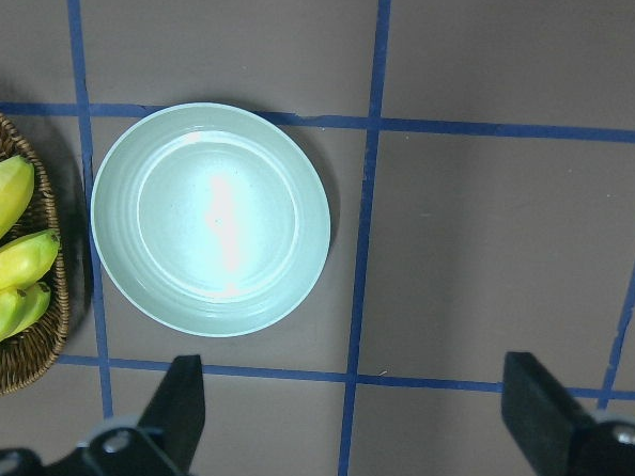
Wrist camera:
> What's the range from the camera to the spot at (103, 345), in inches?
I'd say 18.6 in.
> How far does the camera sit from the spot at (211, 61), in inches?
Roughly 15.5 in from the viewpoint.
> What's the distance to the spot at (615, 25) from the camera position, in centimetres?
Its depth is about 37.6 cm.
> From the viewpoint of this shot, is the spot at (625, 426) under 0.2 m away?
Yes.
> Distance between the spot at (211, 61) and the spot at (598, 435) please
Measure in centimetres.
roughly 37.1 cm
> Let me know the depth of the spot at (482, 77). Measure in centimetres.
Maybe 39.0 cm.
